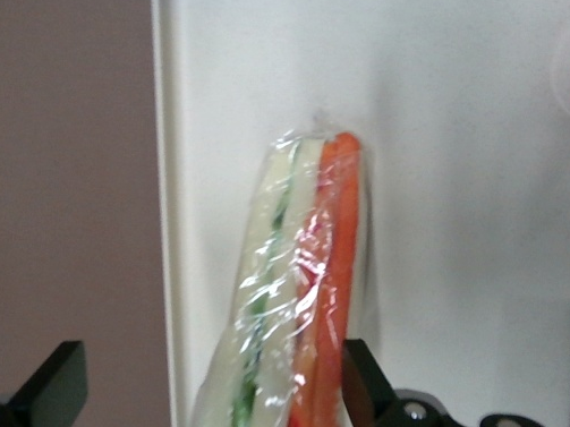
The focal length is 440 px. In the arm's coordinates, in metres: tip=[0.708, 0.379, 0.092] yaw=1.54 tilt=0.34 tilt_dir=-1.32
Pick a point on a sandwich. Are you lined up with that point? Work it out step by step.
Sandwich: pixel (291, 297)
Spot straight below the gripper: (234, 320)
Error right in the picture ~ 0.021 m
Error up in the picture ~ 0.010 m
Picture right, in the arm's axes = (cos(yaw), sin(yaw)) = (cos(1.54), sin(1.54)) = (0.031, 1.000)
Picture up, in the arm's axes = (-sin(yaw), cos(yaw)) = (-1.000, 0.031)
Move = error right * picture right + error up * picture up = 0.021 * (0.031, 1.000) + 0.010 * (-1.000, 0.031) = (-0.009, 0.021) m
Target = tip + move = (0.708, 0.379) + (-0.009, 0.021) = (0.699, 0.400) m
Distance to move = sqrt((-0.009)**2 + 0.021**2) = 0.023 m
Lined up (within 0.02 m)? 0.023 >= 0.02, so no
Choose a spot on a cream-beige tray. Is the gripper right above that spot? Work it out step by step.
Cream-beige tray: pixel (444, 93)
Spot straight below the gripper: (234, 320)
Error right in the picture ~ 0.076 m
Error up in the picture ~ 0.084 m
Picture right, in the arm's axes = (cos(yaw), sin(yaw)) = (cos(1.54), sin(1.54)) = (0.031, 1.000)
Picture up, in the arm's axes = (-sin(yaw), cos(yaw)) = (-1.000, 0.031)
Move = error right * picture right + error up * picture up = 0.076 * (0.031, 1.000) + 0.084 * (-1.000, 0.031) = (-0.082, 0.079) m
Target = tip + move = (0.708, 0.379) + (-0.082, 0.079) = (0.626, 0.458) m
Distance to move = sqrt((-0.082)**2 + 0.079**2) = 0.114 m
Lined up (within 0.02 m)? 0.114 >= 0.02, so no
